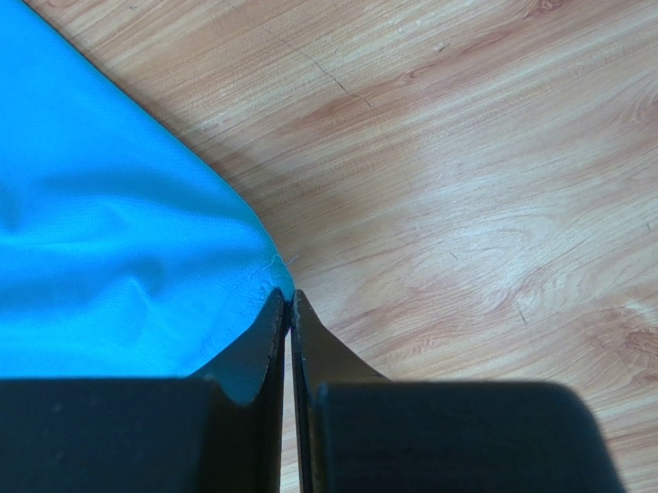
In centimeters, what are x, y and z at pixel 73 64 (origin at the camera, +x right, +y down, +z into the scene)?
(-11.9, -8.5, 19.4)

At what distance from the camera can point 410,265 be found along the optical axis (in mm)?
200

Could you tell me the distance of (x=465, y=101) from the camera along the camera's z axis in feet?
0.603

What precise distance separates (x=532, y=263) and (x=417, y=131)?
7.5cm

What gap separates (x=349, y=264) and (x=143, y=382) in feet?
0.565

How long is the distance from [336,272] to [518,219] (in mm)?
80

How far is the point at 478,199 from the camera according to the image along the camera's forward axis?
19.1 cm

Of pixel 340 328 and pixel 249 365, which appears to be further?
pixel 340 328

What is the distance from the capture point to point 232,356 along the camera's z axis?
8.9 centimetres

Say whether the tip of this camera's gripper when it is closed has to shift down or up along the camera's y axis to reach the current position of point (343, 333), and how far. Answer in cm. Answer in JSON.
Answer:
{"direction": "down", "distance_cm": 2.5}

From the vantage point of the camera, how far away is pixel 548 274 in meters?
0.194

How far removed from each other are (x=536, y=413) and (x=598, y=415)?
8.29 inches

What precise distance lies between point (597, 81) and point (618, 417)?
0.471 feet

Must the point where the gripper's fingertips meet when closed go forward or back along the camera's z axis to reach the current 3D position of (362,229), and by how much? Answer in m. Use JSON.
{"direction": "forward", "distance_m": 0.050}

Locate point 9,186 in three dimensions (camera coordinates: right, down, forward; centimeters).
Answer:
(-16.0, -3.0, 20.7)

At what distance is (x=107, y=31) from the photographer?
19.3cm

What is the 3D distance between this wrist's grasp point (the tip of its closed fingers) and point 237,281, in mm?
61

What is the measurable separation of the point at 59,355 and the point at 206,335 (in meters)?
0.088

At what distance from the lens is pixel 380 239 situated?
0.654ft

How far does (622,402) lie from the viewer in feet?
0.664

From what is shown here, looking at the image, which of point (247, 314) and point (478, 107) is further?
point (247, 314)

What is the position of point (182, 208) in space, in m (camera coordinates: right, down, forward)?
(-0.067, -0.017, 0.196)

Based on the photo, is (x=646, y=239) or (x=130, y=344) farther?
(x=130, y=344)

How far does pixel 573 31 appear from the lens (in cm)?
17.4

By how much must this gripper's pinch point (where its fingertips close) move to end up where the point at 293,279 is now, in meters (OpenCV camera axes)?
(-0.004, -0.001, 0.059)

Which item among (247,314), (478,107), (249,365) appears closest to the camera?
(249,365)

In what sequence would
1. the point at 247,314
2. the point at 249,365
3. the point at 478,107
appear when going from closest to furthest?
the point at 249,365 < the point at 478,107 < the point at 247,314
